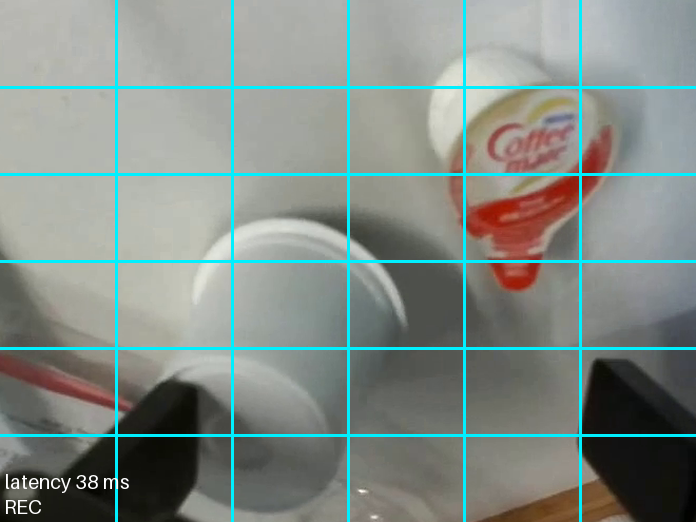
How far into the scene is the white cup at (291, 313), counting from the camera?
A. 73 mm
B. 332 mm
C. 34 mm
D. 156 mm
D. 156 mm
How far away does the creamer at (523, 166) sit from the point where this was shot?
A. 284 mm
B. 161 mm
B. 161 mm
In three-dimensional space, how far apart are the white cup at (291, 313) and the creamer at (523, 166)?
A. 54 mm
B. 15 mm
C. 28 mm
A. 54 mm
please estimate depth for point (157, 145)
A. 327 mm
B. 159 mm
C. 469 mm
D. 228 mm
B. 159 mm
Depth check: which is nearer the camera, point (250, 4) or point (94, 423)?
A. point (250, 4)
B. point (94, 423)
A. point (250, 4)
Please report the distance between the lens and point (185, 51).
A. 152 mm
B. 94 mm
A. 152 mm
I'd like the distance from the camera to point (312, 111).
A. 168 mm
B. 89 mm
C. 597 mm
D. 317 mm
A. 168 mm
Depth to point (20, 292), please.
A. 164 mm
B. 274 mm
A. 164 mm
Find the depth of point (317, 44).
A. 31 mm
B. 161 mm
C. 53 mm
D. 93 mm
B. 161 mm
